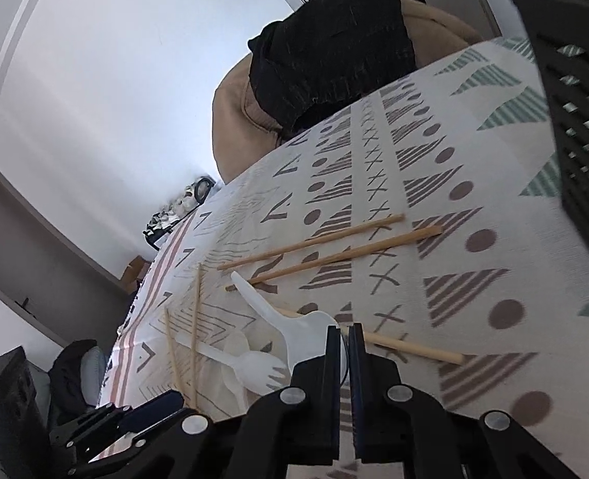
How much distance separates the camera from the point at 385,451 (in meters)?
0.062

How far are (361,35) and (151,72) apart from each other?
62.16 inches

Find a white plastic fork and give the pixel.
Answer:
[279,316]

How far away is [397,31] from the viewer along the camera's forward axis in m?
0.386

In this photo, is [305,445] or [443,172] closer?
[305,445]

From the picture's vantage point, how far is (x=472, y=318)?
0.132 meters

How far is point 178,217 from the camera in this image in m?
1.919

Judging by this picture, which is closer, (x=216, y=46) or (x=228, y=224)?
(x=228, y=224)

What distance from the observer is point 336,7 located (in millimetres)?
422

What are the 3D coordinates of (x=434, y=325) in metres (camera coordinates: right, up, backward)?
(0.069, -0.043, -0.144)

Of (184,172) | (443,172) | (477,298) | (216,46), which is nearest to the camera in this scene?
(477,298)

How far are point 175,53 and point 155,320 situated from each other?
162.1 cm

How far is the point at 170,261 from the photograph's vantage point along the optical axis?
0.487 metres

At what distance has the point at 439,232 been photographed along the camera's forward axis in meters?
0.177

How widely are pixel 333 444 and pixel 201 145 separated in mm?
1967

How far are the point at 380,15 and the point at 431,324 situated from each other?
461 millimetres

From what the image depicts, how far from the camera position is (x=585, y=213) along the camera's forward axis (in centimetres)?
10.0

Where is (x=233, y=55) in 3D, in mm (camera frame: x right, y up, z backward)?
(-348, 956, -1442)
